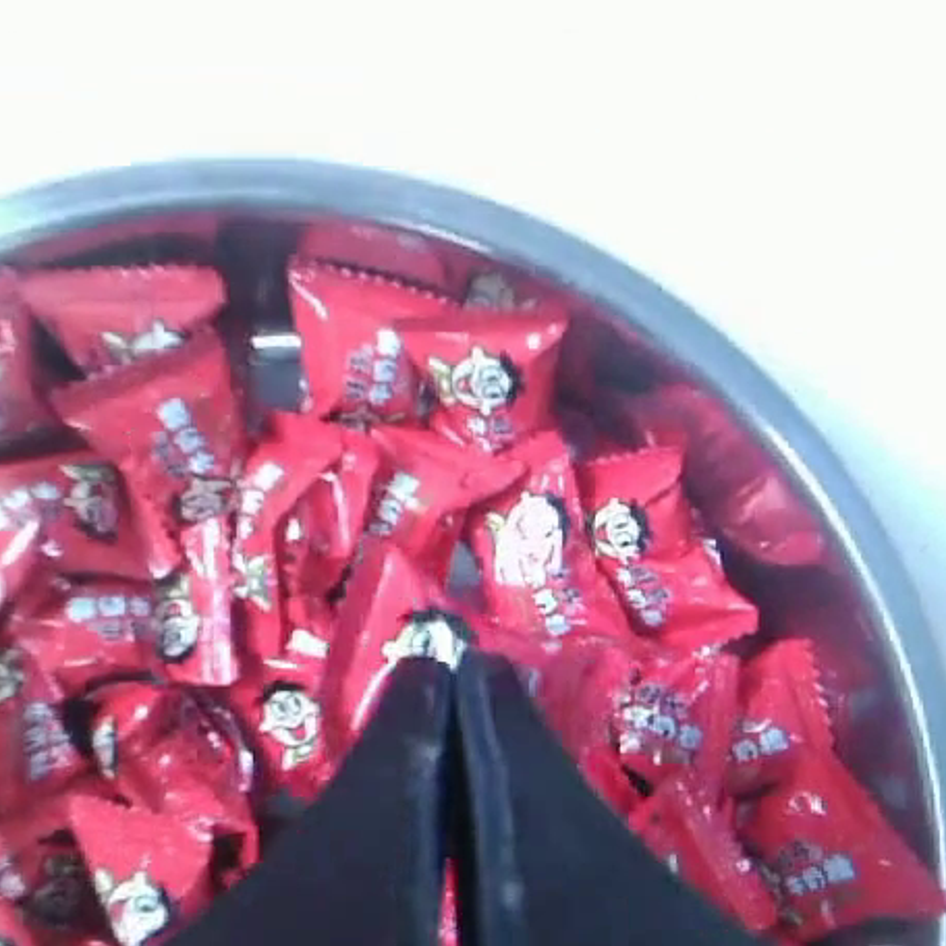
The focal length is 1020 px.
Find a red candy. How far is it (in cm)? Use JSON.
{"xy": [115, 316], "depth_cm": 16.4}
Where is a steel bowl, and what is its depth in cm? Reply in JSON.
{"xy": [142, 208], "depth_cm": 15.7}
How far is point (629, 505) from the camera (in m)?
0.179
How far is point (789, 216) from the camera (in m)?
0.206
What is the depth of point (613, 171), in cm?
20.2
